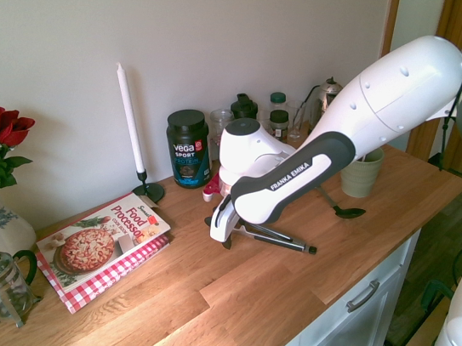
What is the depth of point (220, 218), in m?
0.71
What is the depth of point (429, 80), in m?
0.42
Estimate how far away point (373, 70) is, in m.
0.47
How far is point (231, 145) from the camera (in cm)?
65.7
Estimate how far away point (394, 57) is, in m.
0.45
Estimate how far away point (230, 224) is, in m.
0.74
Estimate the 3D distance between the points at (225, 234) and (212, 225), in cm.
3.7
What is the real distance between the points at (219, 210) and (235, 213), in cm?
7.0
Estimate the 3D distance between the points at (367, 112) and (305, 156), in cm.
10.8
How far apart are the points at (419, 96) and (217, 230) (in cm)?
47.8
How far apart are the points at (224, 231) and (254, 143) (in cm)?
21.1
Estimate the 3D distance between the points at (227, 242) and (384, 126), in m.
0.49
